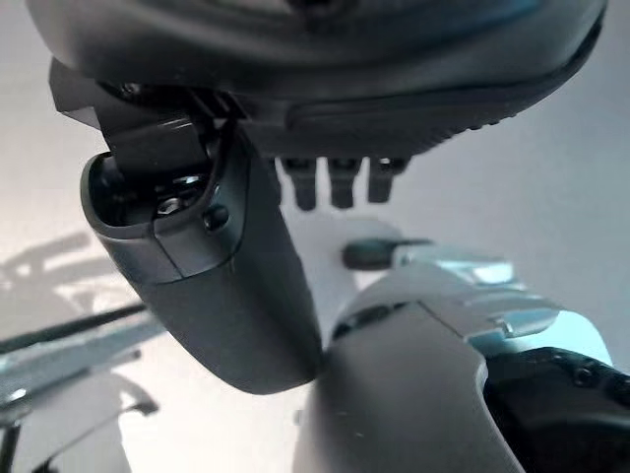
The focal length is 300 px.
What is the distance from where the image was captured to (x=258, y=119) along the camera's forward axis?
0.238 feet

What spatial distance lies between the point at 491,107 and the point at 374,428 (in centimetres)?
10.1

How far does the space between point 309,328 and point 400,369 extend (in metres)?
0.046

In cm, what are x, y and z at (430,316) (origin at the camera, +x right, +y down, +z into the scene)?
(5.7, 3.4, 14.3)

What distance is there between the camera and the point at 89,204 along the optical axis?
0.061m

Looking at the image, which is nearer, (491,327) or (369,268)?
(491,327)

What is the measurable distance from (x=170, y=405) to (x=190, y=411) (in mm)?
41

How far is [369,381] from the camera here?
11.7 cm

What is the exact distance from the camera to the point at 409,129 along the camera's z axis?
0.251ft

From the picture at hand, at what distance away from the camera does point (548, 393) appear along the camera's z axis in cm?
13.9

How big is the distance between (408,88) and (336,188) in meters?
0.109

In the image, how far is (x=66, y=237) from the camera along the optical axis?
0.616 meters

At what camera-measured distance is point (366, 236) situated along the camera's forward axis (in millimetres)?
585

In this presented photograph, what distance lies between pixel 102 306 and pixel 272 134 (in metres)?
0.687

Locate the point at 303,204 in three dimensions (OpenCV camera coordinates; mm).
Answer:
(-5, -24, 166)

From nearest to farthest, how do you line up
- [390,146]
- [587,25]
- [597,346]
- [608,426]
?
[587,25] < [390,146] < [608,426] < [597,346]

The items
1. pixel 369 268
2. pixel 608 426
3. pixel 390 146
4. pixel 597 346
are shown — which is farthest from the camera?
pixel 369 268

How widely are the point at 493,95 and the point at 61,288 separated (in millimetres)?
790

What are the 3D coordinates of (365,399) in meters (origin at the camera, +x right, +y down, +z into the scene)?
(0.019, 0.057, 0.110)

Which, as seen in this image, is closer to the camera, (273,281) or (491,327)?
(273,281)

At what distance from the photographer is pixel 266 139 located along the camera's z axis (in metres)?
0.087

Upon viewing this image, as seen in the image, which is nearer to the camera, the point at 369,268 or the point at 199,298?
the point at 199,298

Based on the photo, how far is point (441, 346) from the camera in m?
0.121
